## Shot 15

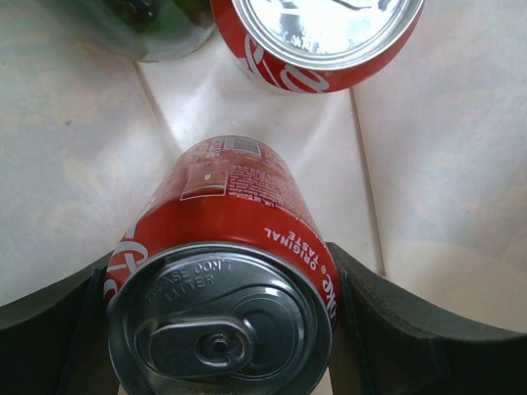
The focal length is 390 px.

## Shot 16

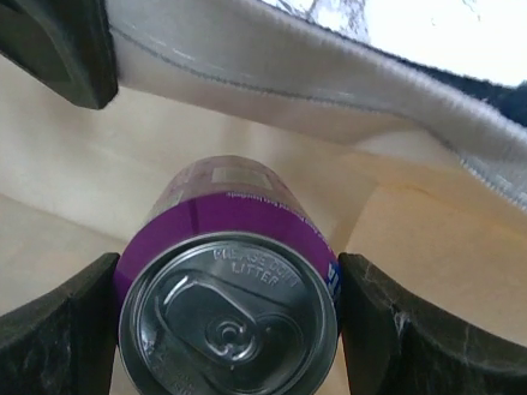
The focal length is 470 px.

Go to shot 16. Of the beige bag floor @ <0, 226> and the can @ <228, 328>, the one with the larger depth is the beige bag floor.
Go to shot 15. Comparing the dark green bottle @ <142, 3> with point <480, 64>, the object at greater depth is point <480, 64>.
